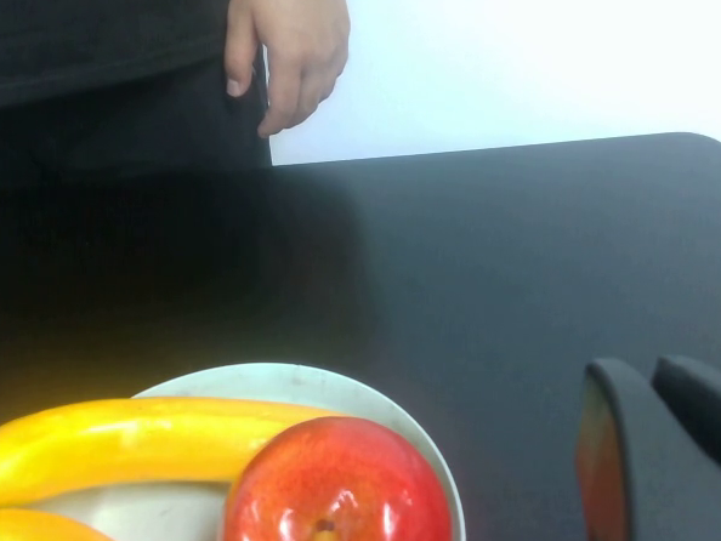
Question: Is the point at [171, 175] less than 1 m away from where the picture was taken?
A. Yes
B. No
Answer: A

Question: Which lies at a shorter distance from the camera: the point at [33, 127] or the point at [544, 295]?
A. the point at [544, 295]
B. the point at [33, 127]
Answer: A

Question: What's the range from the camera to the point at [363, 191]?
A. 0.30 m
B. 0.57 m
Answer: B

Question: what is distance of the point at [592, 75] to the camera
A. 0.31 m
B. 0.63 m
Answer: B

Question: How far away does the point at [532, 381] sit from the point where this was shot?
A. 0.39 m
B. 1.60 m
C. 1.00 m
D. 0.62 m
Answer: A

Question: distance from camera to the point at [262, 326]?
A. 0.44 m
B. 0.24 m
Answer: A

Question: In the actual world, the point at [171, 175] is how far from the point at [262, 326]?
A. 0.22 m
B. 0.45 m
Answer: A

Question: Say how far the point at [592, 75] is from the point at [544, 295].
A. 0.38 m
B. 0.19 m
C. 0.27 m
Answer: C

